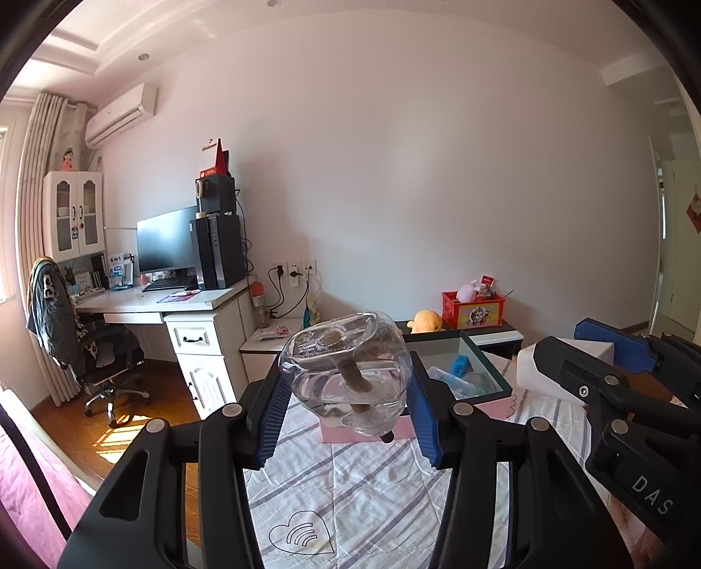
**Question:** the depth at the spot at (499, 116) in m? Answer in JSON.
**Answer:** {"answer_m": 1.25}

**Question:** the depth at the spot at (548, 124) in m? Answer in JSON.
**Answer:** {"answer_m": 1.21}

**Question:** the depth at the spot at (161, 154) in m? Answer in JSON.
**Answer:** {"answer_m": 1.40}

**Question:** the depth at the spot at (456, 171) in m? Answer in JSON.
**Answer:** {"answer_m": 1.36}

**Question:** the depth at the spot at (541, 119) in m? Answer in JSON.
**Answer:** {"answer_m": 1.21}

